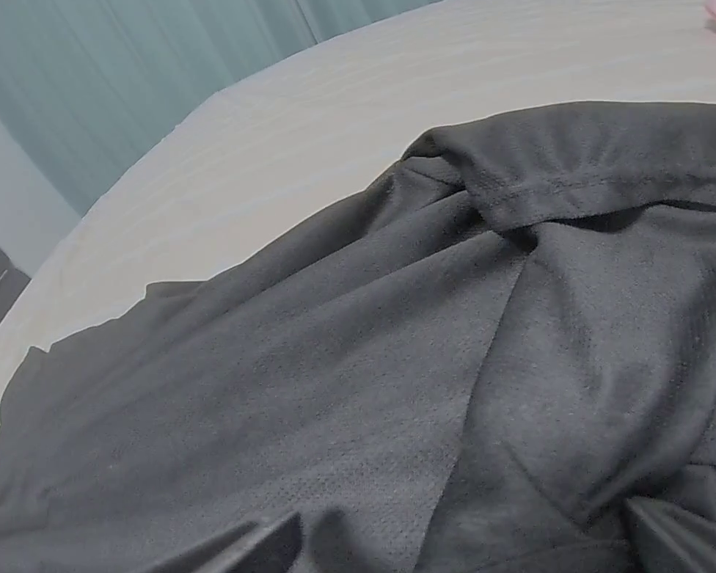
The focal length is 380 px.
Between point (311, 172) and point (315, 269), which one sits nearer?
point (315, 269)

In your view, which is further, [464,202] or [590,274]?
[464,202]

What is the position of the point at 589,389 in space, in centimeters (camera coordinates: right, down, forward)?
(5.4, 2.4, 7.7)

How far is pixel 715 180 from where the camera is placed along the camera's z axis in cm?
9.5

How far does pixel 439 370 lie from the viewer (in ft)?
0.373

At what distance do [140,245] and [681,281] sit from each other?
421 millimetres

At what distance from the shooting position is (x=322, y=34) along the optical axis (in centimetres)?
129.8

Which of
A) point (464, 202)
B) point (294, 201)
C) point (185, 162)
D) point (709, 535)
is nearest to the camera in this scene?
point (709, 535)

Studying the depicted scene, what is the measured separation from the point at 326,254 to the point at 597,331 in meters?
0.122

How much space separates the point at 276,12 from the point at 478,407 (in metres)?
1.588

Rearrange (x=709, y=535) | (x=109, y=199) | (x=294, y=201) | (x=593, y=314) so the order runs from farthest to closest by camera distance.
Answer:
(x=109, y=199) > (x=294, y=201) > (x=593, y=314) > (x=709, y=535)

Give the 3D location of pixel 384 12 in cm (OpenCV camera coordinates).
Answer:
(4.8, -97.6, 121.1)

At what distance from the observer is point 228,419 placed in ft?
0.456

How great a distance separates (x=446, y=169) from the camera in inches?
6.05

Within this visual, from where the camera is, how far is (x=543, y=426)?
0.076 m

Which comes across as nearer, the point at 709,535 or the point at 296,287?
the point at 709,535

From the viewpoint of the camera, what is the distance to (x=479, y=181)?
0.138 m

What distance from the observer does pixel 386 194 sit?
0.169 m

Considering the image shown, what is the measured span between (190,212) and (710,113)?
1.268ft

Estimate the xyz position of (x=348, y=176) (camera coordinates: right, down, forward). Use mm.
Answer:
(-7, -74, 256)

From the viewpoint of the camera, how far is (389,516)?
0.089 metres

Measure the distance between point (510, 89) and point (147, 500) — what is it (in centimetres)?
33.3

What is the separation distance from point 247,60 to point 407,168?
5.109 feet
